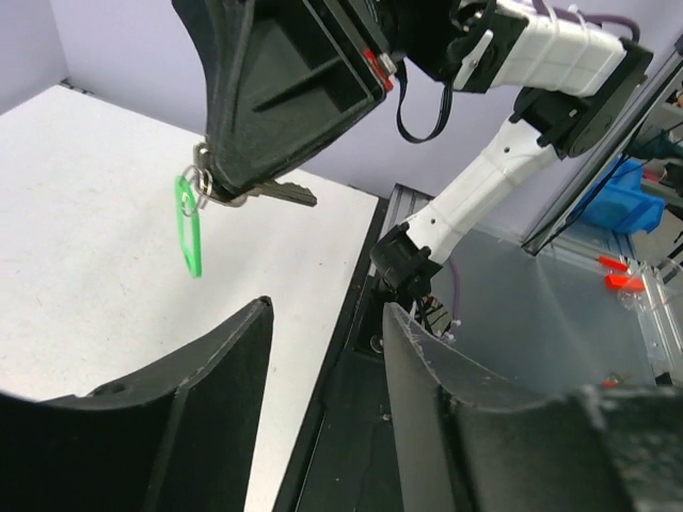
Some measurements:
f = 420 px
Q: After a forward step of 3 centimeters, would the gripper's fingertips sit beyond the silver key?
A: no
Q: The green plastic tag is fixed in place; which horizontal direction should the silver key be shifted to reach it?
A: left
